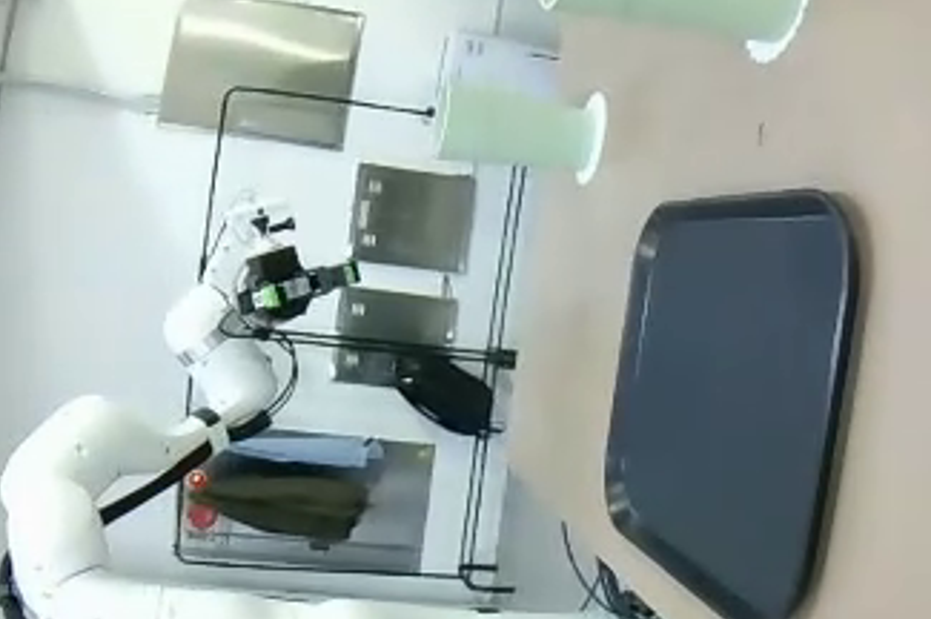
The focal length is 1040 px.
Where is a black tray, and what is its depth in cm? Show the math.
Position in the image: (740, 313)
Edges: (699, 594), (759, 195)
Size in the image = sqrt((759 - 699)**2 + (594 - 195)**2) = 403 px
Actual size ~ 26.4 cm
Distance from the camera = focal length * actual size / size in the image = 1040 * 26.4 / 403 = 68.1 cm
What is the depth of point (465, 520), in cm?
459.0
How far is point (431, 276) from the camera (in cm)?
437.6
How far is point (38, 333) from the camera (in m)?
4.001
